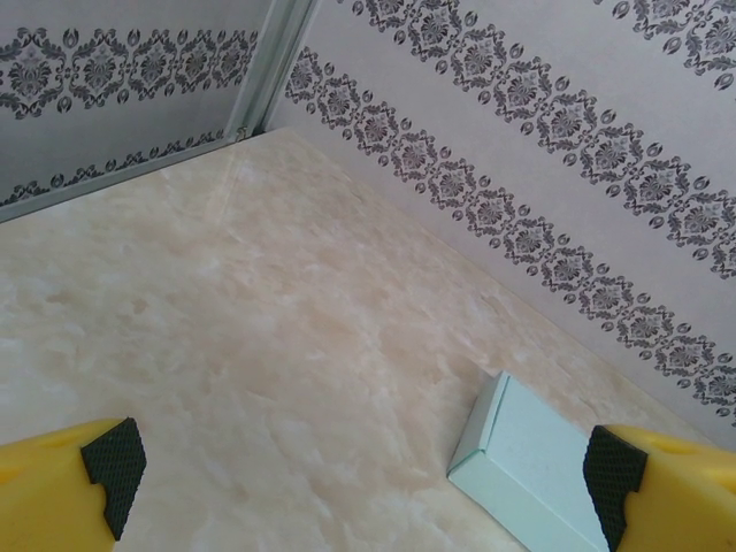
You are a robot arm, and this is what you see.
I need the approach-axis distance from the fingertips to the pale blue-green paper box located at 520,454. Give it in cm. 17.8 centimeters.
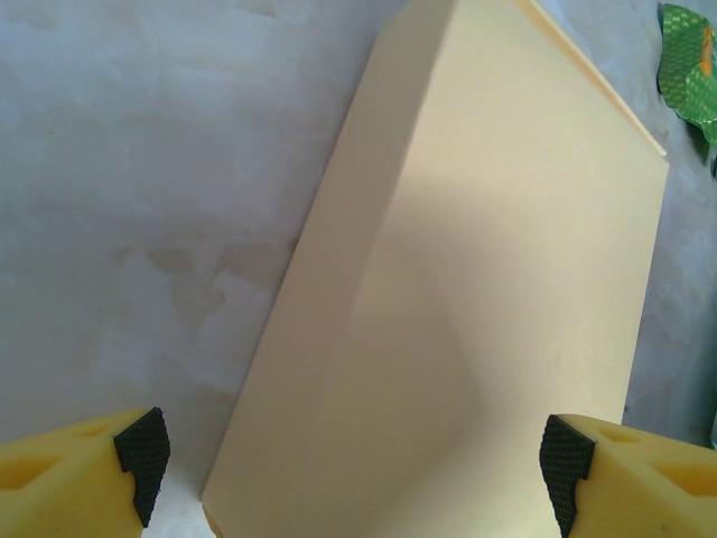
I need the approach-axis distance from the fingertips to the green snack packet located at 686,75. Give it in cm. 18.9 centimeters.
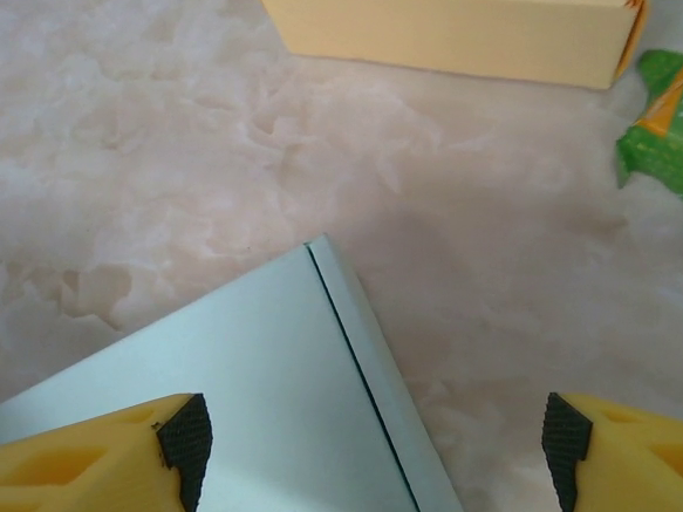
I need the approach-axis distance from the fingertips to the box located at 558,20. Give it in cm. 10.7 centimeters.
